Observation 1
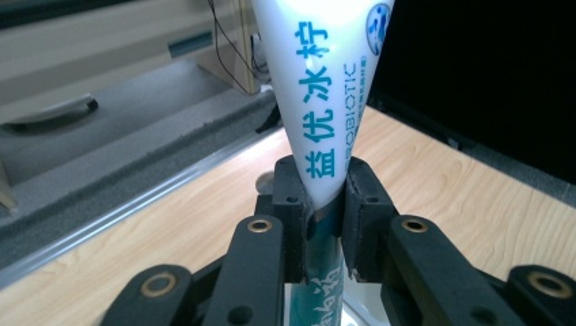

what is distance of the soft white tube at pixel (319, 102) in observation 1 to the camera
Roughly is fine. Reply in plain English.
The soft white tube at pixel (319, 102) in observation 1 sits 3 in from the camera.

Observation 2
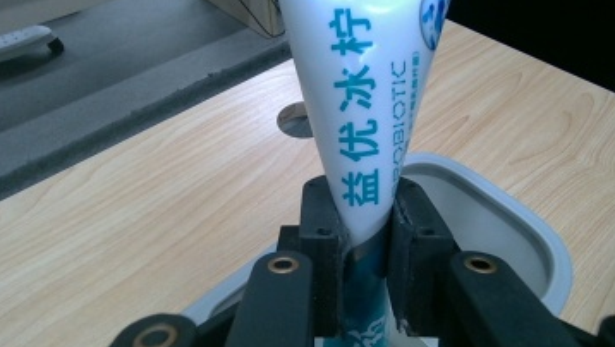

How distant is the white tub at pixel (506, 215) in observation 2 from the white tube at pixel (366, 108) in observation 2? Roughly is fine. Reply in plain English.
The estimated distance from the white tub at pixel (506, 215) in observation 2 to the white tube at pixel (366, 108) in observation 2 is 4 in.

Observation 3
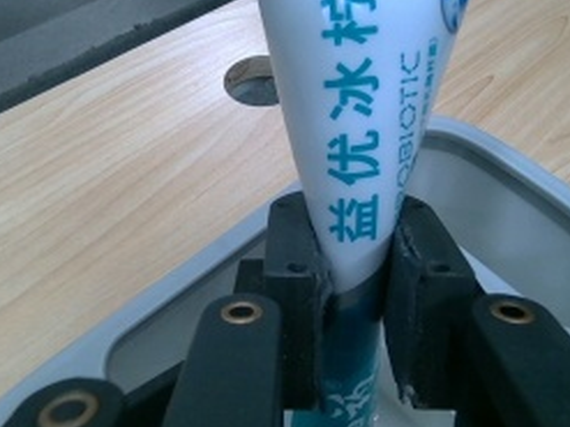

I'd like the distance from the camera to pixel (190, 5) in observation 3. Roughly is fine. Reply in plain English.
The distance from the camera to pixel (190, 5) in observation 3 is 55 in.

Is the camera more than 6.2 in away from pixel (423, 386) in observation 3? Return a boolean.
False

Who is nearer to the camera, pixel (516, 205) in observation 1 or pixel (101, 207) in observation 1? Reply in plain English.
From the camera's viewpoint, the closer of pixel (516, 205) in observation 1 and pixel (101, 207) in observation 1 is pixel (516, 205) in observation 1.

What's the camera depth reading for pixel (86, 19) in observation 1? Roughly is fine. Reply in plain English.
The distance between the lens and pixel (86, 19) in observation 1 is 40 in.

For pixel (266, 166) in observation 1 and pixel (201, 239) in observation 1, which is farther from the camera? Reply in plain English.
Of pixel (266, 166) in observation 1 and pixel (201, 239) in observation 1, the one farther from the camera is pixel (266, 166) in observation 1.

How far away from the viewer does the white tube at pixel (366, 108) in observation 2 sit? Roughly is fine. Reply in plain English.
Measured from the camera, the white tube at pixel (366, 108) in observation 2 is 3 in away.

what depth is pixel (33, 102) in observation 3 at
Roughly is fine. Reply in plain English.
Relative to the camera, pixel (33, 102) in observation 3 sits at a depth of 12 in.

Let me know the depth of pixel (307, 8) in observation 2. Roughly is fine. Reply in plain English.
The distance from the camera to pixel (307, 8) in observation 2 is 3 in.

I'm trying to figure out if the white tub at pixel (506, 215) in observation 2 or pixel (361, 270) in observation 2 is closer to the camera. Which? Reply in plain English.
When the white tub at pixel (506, 215) in observation 2 and pixel (361, 270) in observation 2 are compared by distance to the camera, the closer is pixel (361, 270) in observation 2.

